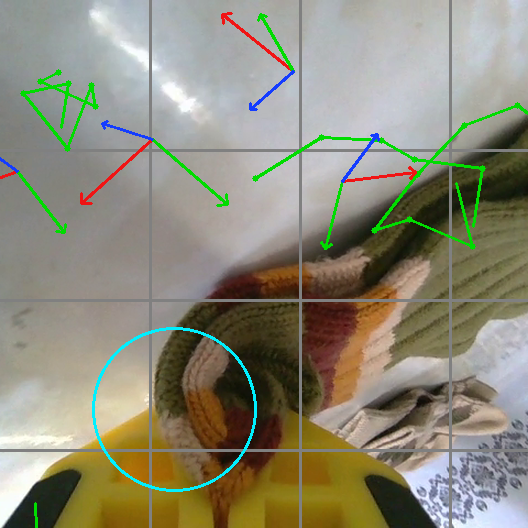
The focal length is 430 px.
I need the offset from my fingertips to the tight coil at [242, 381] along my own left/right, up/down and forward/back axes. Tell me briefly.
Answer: 0.4 cm to the right, 2.0 cm up and 0.8 cm back from the fingertips.
